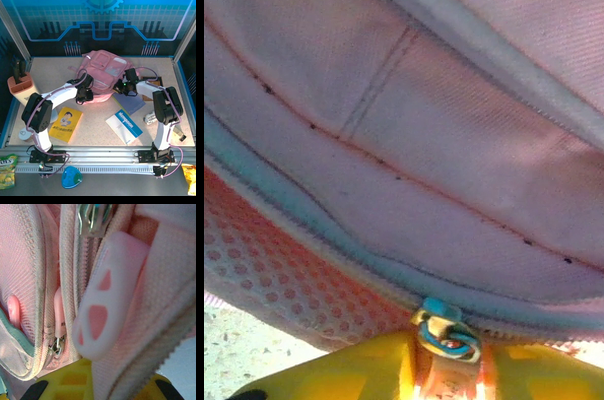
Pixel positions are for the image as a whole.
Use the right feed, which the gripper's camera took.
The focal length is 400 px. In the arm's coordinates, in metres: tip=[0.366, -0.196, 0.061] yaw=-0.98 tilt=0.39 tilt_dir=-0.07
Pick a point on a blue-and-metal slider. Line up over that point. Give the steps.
Blue-and-metal slider: pixel (445, 334)
Spot straight below the gripper: (447, 352)
Gap right in the image ≈ -0.003 m
Gap up in the image ≈ 0.010 m
Image right, in the arm's axes = (cos(yaw), sin(yaw)) = (cos(-0.98), sin(-0.98)) = (0.557, -0.830)
Image up, in the arm's axes = (-sin(yaw), cos(yaw)) = (0.830, 0.557)
Move = gap right × image right + gap up × image up = -0.003 × (0.557, -0.830) + 0.010 × (0.830, 0.557) = (0.007, 0.008) m
Target = tip + move = (0.366, -0.196) + (0.007, 0.008) = (0.373, -0.188) m
Distance to move = √(0.007² + 0.008²) = 0.011 m
Lined up to begin with (within 0.02 m)? 0.011 < 0.02, so yes
